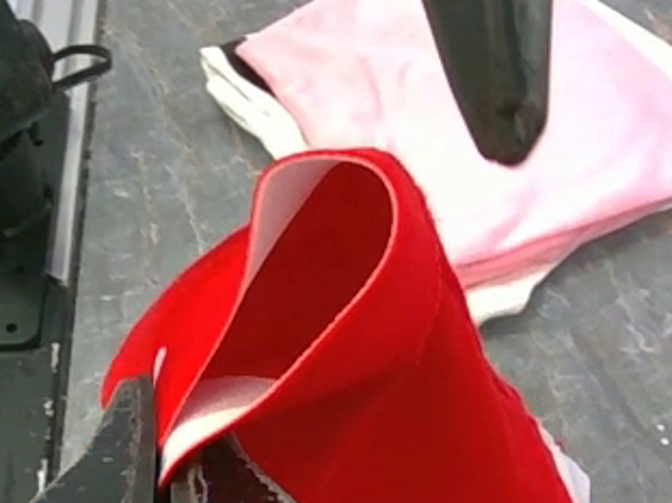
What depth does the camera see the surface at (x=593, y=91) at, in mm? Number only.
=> 559
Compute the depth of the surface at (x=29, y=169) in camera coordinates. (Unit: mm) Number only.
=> 507
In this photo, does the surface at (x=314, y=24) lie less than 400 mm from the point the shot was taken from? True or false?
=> False.
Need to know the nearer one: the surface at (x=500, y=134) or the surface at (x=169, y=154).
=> surface at (x=500, y=134)
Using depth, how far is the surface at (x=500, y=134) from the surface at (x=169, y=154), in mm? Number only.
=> 476
